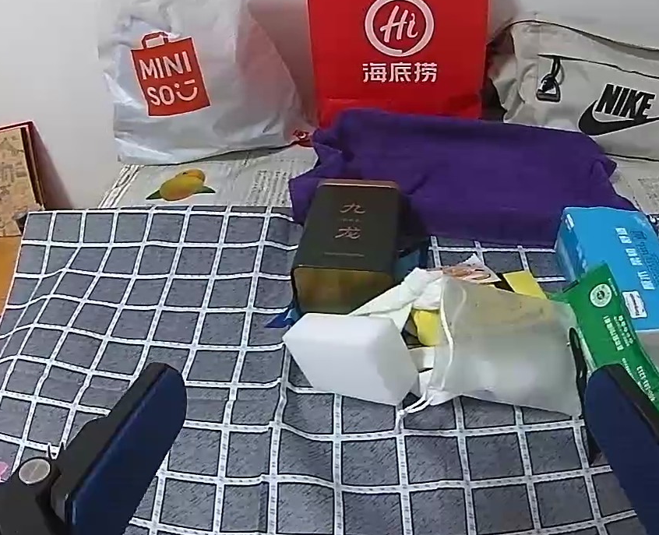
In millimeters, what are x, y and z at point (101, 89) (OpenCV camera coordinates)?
(-400, -294, 716)

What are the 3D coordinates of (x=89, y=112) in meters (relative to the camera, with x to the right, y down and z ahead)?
(-0.433, -0.263, 0.743)

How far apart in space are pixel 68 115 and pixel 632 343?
0.889 m

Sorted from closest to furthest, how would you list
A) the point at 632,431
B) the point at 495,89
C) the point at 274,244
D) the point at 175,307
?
the point at 632,431 < the point at 175,307 < the point at 274,244 < the point at 495,89

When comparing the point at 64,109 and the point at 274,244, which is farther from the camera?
the point at 64,109

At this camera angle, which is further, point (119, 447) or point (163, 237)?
point (163, 237)

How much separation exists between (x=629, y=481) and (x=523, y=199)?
1.526 ft

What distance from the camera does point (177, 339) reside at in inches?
15.33

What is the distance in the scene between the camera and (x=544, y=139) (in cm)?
56.5

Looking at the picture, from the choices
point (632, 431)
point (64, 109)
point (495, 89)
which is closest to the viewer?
point (632, 431)

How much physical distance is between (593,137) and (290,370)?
0.501m

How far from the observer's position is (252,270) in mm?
439

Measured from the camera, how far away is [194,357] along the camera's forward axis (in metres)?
0.375

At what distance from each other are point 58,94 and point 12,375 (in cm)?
58.1

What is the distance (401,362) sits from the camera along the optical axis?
0.954ft

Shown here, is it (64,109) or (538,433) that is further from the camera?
(64,109)

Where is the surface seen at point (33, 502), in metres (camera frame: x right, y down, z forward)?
(-0.050, 0.040, 0.062)

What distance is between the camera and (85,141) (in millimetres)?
779

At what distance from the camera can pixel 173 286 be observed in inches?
17.10

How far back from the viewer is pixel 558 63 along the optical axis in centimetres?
54.2

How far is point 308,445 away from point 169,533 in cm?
11.4

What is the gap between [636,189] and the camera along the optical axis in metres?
0.512

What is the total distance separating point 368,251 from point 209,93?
29.9 cm
